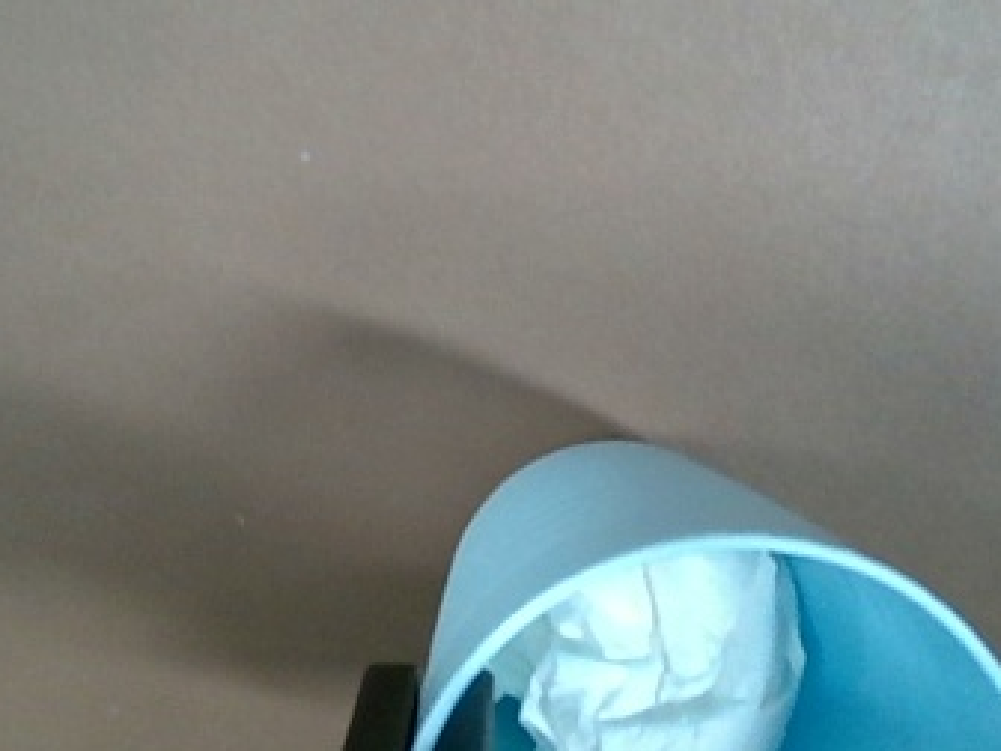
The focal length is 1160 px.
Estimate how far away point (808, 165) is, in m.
0.20
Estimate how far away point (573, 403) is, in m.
0.21
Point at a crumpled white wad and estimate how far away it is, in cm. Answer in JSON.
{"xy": [665, 689], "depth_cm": 18.8}
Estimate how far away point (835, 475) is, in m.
0.22
